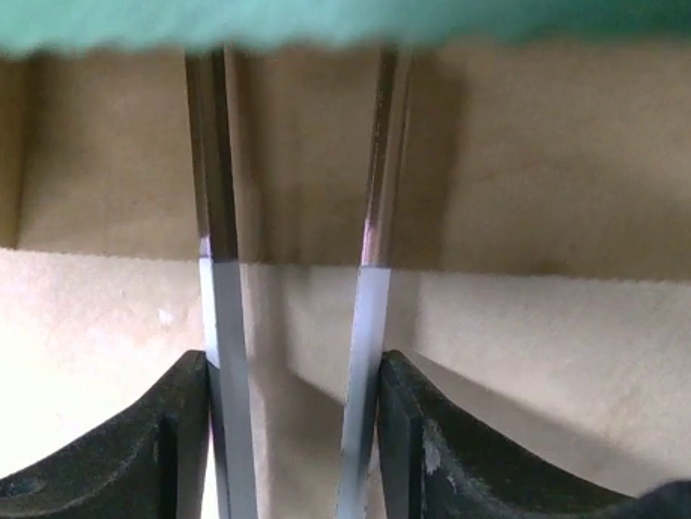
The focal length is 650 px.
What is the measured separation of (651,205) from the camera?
5.48 inches

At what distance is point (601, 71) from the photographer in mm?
143

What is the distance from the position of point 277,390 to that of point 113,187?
72 millimetres

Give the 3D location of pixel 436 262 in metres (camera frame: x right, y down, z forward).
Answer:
(0.020, 0.001, 0.151)

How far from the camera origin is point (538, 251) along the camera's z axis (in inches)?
5.70

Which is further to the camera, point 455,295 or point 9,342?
point 9,342

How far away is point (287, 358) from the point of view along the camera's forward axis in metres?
0.160

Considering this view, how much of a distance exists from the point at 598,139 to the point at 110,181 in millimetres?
122

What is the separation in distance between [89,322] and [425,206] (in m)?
0.098

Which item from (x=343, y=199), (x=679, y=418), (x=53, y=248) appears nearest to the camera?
(x=679, y=418)

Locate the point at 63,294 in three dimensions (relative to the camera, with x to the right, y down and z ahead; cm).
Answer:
(-8.0, 1.0, 17.9)

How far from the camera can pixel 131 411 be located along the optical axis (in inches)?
4.01

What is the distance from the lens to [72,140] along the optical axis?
0.580 ft

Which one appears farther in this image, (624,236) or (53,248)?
(53,248)

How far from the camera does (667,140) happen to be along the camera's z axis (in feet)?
0.456

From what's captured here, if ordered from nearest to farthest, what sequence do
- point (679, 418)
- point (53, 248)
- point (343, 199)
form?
point (679, 418) → point (343, 199) → point (53, 248)

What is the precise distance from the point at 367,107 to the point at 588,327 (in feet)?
0.229

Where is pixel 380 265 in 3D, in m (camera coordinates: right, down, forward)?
(0.008, 0.002, 0.151)

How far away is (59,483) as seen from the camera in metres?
0.071

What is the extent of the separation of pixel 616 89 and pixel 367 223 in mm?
60

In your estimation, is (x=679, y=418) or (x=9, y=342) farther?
(x=9, y=342)

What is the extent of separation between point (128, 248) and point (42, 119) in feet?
0.145

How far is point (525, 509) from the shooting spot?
0.198 feet
